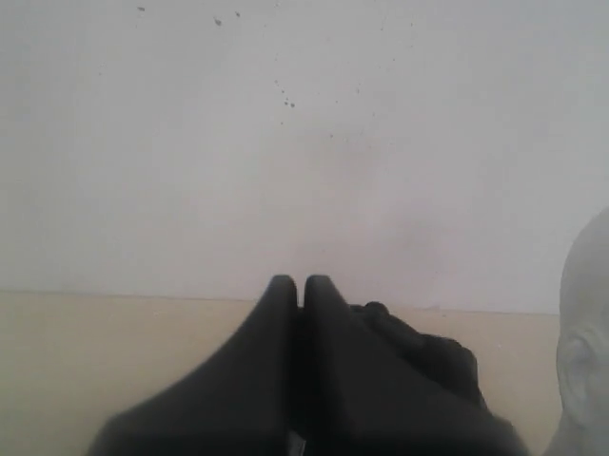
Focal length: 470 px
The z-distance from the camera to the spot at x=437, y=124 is 26.0 inches.
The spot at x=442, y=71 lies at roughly 25.0 inches from the camera.
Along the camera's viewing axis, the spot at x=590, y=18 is 24.4 inches out.
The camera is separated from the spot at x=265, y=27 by 23.3 inches.
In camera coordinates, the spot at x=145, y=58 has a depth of 23.2 inches.
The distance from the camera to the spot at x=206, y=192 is 25.7 inches.
